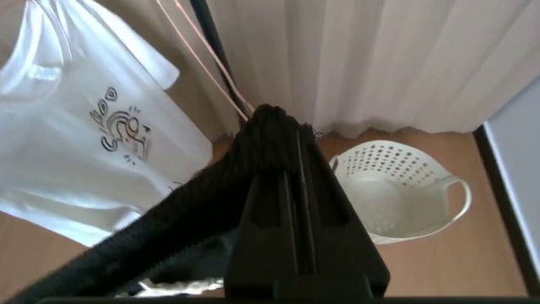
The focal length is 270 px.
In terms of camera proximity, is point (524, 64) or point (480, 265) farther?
point (480, 265)

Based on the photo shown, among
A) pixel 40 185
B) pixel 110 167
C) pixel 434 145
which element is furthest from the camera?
pixel 434 145

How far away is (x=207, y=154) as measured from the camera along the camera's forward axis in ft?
3.69

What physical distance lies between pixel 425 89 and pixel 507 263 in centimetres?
79.1

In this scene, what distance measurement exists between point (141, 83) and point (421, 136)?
1319mm

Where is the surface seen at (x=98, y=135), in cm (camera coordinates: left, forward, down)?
(37.9, 60.1, -3.6)

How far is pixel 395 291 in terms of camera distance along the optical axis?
3.666ft

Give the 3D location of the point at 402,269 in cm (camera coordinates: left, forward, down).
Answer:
(-57.0, 116.0, 50.3)

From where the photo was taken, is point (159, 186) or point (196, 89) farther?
point (196, 89)

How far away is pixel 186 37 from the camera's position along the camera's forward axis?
85.4cm

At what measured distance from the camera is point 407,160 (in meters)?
1.11

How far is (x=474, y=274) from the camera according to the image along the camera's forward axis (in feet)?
3.67

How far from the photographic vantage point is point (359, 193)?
4.275 ft

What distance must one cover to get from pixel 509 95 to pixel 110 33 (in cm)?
139.9

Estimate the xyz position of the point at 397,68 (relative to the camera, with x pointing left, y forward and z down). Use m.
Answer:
(-0.459, 0.973, -0.296)

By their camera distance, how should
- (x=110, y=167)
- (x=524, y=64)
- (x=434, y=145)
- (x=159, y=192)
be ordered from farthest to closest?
(x=434, y=145), (x=524, y=64), (x=159, y=192), (x=110, y=167)

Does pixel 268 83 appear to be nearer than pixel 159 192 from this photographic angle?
No

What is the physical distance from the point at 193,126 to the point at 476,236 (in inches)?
50.08

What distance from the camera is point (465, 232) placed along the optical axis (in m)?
1.19

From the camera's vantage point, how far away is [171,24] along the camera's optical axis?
0.81 metres

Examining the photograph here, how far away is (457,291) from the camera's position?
1.09 meters

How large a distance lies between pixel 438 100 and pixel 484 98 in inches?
6.97

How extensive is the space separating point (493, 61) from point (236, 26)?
2.835 ft
